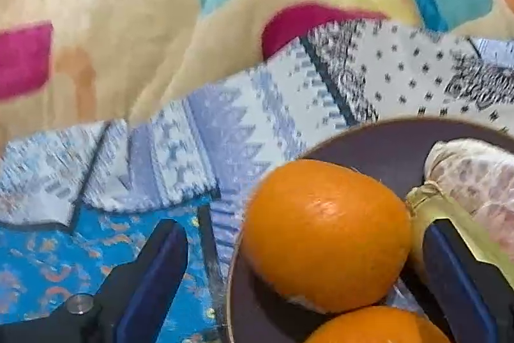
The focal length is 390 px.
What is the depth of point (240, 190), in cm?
28.6
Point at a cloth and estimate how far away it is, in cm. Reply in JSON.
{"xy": [80, 6], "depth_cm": 35.8}
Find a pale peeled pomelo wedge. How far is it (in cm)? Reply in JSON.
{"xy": [502, 191], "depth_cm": 17.5}
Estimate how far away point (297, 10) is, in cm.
32.9
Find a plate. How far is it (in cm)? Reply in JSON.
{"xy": [264, 326], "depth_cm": 14.7}
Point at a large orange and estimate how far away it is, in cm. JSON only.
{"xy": [324, 231], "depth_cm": 12.3}
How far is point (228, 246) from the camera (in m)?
0.186
